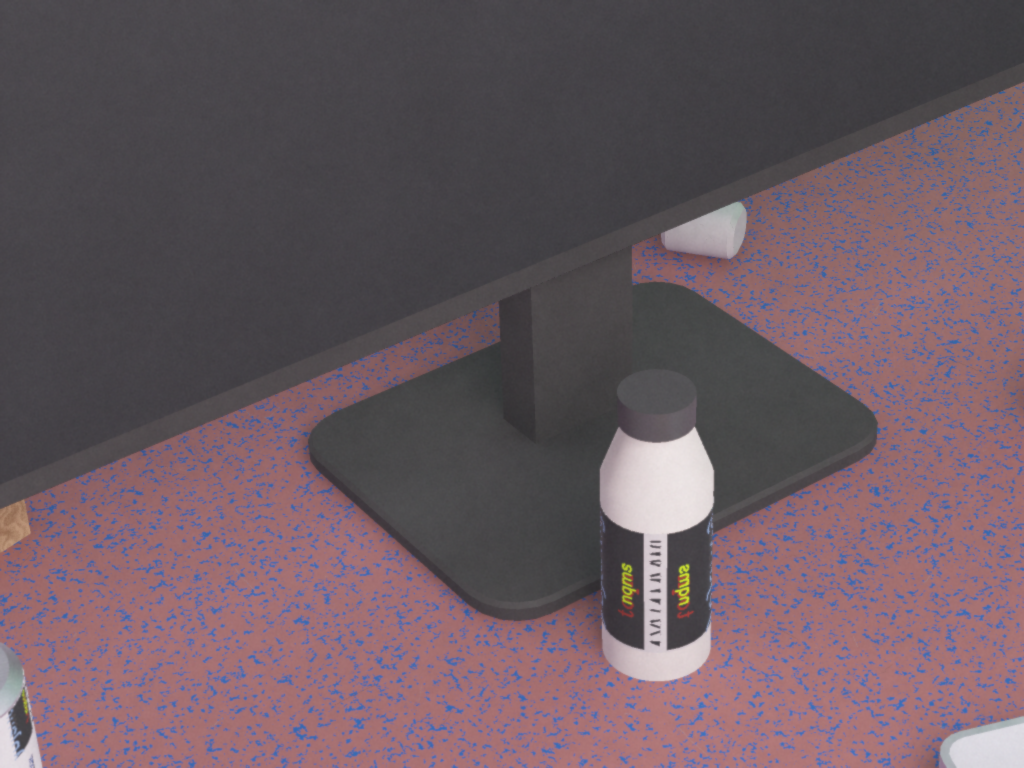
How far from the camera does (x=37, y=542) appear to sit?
106.1 cm

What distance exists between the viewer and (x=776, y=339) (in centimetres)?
117.1

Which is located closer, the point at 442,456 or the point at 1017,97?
the point at 442,456

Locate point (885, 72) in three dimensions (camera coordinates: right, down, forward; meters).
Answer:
(0.169, -0.141, 1.102)

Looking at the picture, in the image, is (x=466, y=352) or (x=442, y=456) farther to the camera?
(x=466, y=352)

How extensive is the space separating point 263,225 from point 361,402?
0.208 meters

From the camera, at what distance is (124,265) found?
89.7 cm

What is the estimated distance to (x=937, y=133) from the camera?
1331 mm

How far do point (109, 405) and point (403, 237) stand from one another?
0.137 meters

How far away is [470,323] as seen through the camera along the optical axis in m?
1.192

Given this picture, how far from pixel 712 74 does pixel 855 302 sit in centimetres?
20.3

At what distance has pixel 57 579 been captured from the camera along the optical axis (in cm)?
103.9

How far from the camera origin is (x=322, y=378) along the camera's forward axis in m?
1.157

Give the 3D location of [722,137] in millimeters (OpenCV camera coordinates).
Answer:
(91, -107, 1057)

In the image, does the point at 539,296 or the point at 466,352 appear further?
the point at 466,352

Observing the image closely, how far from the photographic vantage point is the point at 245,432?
1123 millimetres

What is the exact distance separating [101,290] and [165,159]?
0.054 meters

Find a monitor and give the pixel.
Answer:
(422, 205)
